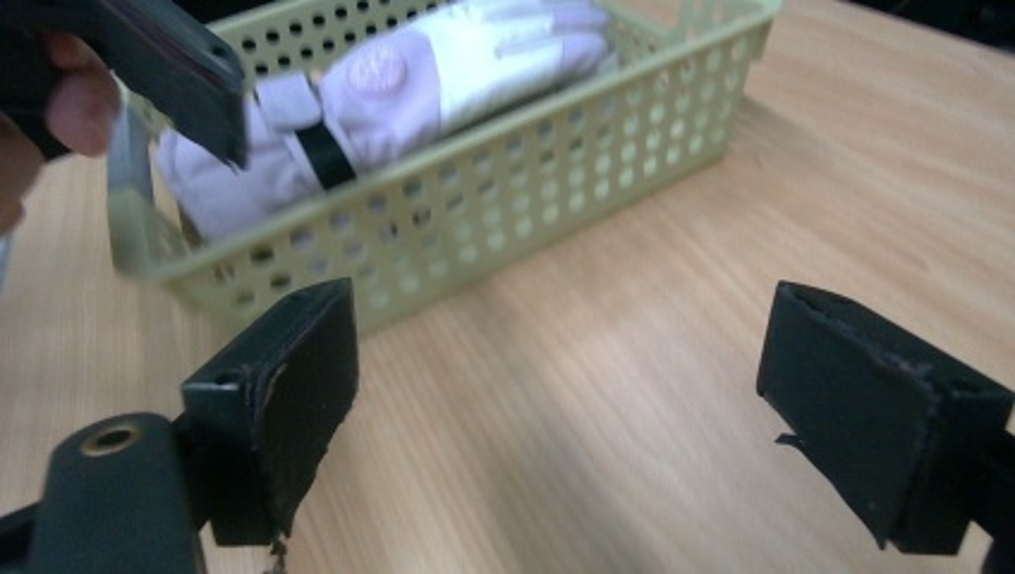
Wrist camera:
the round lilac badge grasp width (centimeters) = 2.8
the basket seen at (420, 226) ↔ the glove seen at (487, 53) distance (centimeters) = 10.9
